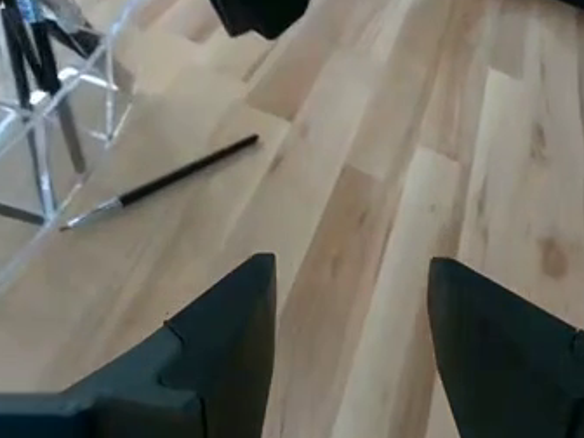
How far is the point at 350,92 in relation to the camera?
433mm

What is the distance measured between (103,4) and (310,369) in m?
0.32

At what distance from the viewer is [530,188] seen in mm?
407

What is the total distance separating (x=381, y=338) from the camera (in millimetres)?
304

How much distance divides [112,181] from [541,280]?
10.68 inches

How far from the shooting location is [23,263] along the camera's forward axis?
287mm

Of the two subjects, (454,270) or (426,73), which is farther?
(426,73)

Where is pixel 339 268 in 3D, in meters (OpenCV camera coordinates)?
(0.028, 0.028, 0.327)

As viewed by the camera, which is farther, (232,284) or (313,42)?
(313,42)

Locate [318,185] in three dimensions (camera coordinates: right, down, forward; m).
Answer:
(0.018, -0.022, 0.364)

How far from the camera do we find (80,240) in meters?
0.30

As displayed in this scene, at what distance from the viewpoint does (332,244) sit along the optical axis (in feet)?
1.10

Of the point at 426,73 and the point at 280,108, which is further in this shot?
the point at 426,73

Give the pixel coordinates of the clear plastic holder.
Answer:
(13,174)

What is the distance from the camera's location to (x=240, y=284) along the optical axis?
0.296 ft

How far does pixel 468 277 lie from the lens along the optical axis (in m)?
0.10

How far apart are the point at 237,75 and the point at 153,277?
183mm

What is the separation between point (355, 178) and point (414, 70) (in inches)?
5.97
